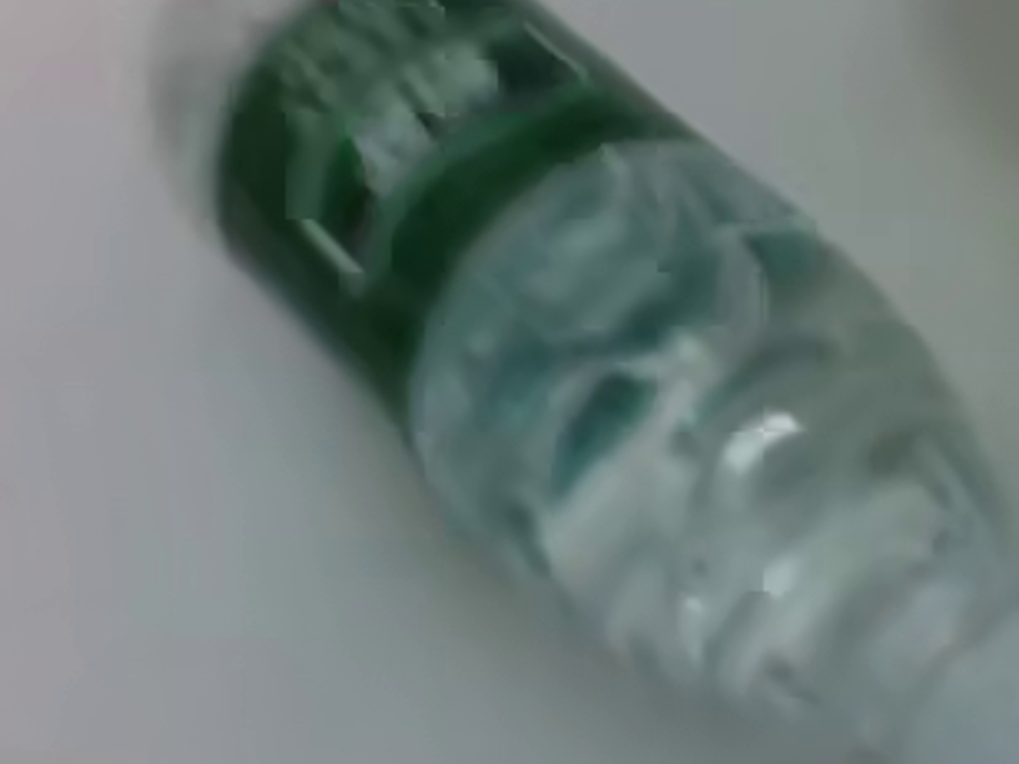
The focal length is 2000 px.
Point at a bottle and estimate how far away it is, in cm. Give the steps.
Position in the image: (665, 403)
Edges: (531, 583), (815, 232)
Size in pixels = √((815 - 531)² + (583 - 232)²) = 452 px
Physical size ≈ 5.6 cm
Depth = focal length × physical size / size in pixels = 2000 × 5.6 / 452 = 24.8 cm
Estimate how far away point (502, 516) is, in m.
0.246
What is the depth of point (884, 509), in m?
0.228
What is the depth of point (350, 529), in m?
0.291
